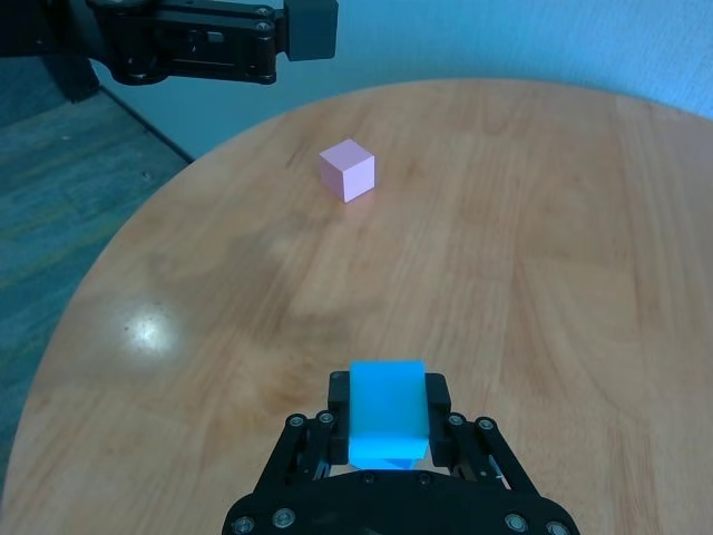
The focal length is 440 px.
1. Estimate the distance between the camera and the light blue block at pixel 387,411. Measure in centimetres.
The image puts the light blue block at pixel 387,411 at a depth of 15.8 centimetres.
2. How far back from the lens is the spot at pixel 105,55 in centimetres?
Looking through the camera, the spot at pixel 105,55 is about 14.0 centimetres away.
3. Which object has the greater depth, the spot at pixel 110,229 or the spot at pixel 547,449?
Of the spot at pixel 110,229 and the spot at pixel 547,449, the one sitting further away is the spot at pixel 110,229.
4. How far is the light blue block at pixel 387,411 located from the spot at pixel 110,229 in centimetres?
The estimated distance from the spot at pixel 110,229 to the light blue block at pixel 387,411 is 131.7 centimetres.
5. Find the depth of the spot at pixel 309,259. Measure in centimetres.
Relative to the camera, the spot at pixel 309,259 sits at a depth of 30.5 centimetres.
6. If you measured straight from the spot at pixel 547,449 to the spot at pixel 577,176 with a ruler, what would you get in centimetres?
The spot at pixel 547,449 and the spot at pixel 577,176 are 22.8 centimetres apart.
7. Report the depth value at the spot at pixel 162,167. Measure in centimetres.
From the viewpoint of this photo, the spot at pixel 162,167 is 141.7 centimetres away.
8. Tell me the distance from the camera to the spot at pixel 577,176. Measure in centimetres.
The image puts the spot at pixel 577,176 at a depth of 35.2 centimetres.
